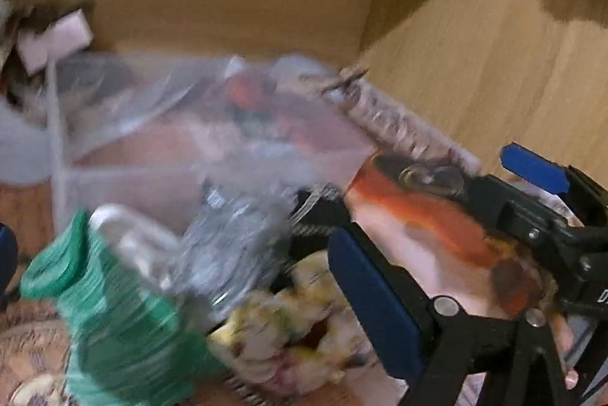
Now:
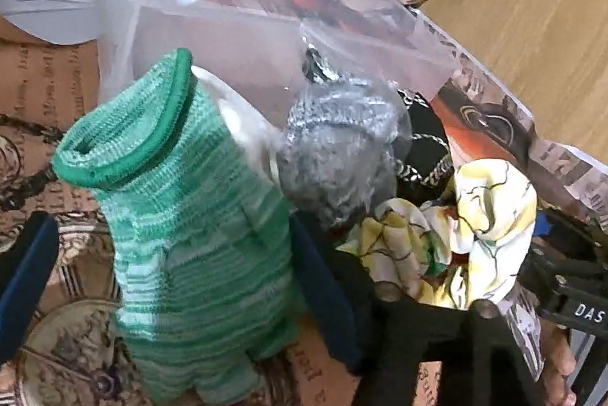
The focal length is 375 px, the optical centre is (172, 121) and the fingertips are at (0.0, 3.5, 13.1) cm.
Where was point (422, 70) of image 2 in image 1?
[328, 165]
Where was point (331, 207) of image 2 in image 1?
[211, 301]
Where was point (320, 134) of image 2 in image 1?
[204, 250]
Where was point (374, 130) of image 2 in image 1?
[247, 243]
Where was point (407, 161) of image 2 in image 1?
[290, 255]
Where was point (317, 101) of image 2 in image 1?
[205, 224]
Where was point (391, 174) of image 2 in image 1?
[272, 267]
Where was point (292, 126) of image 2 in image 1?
[186, 244]
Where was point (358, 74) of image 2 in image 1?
[244, 196]
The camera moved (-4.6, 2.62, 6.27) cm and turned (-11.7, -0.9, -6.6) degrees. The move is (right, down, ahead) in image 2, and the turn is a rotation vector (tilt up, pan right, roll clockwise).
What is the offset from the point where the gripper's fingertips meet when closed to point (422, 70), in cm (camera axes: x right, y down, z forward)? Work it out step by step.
Same point in image 1: (328, 165)
Lens distortion: too large to triangulate
Depth ~ 21.2 cm
Right of the camera ~ 17.0 cm
Down from the camera ~ -3.5 cm
From the fingertips = (right, down, depth) - fingertips = (17.0, -3.5, 21.2) - (0.0, 3.5, 13.1) = (17.0, -7.0, 8.1) cm
Is that point where the fingertips would close? no
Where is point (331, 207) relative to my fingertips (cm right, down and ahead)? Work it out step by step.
Same point in image 1: (211, 301)
Lens distortion: too large to triangulate
Depth ~ 13.1 cm
Right of the camera ~ 6.1 cm
Down from the camera ~ 3.3 cm
From the fingertips = (right, down, depth) - fingertips = (6.1, 3.3, 13.1) - (0.0, 3.5, 13.1) = (6.1, -0.2, 0.0) cm
Is that point where the fingertips would close? no
